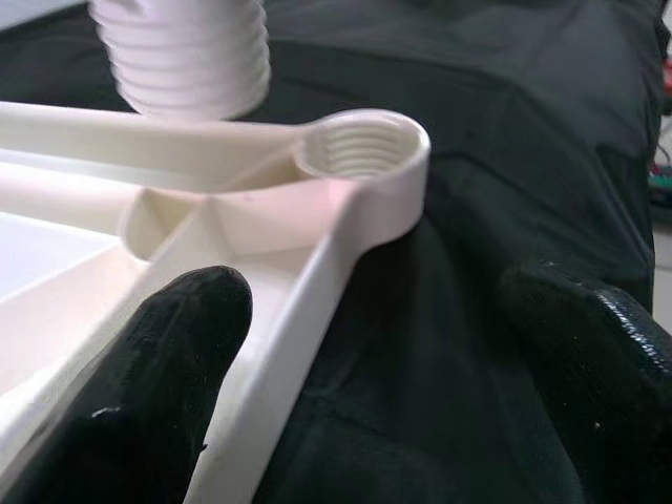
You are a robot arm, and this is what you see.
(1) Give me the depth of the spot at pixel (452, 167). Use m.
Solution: 0.249 m
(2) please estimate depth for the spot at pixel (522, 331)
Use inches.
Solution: 3.6 in
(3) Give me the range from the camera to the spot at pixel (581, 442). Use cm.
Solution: 7.2 cm
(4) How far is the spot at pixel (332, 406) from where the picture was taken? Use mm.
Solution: 152 mm
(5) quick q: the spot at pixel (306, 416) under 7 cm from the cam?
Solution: No
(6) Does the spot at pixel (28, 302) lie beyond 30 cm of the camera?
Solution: No
